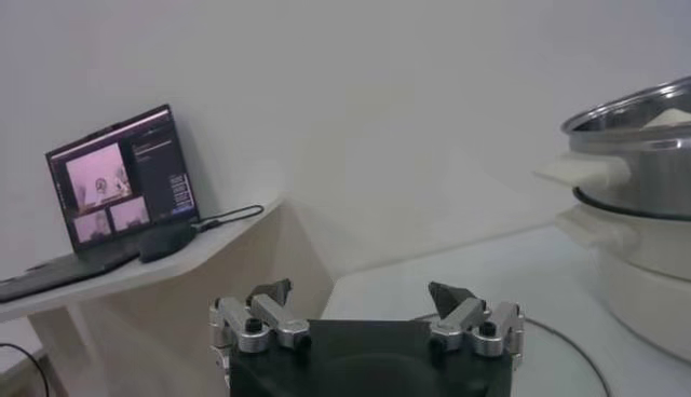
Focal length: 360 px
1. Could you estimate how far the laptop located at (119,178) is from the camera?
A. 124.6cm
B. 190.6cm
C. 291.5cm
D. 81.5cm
D
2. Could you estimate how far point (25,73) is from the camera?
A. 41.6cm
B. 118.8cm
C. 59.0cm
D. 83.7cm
D
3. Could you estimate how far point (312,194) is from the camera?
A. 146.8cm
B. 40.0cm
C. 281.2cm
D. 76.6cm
D
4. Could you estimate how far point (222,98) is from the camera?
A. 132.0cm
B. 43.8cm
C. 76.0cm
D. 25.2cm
C
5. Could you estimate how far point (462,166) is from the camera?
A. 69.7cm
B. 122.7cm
A
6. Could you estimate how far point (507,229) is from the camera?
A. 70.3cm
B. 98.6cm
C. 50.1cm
A
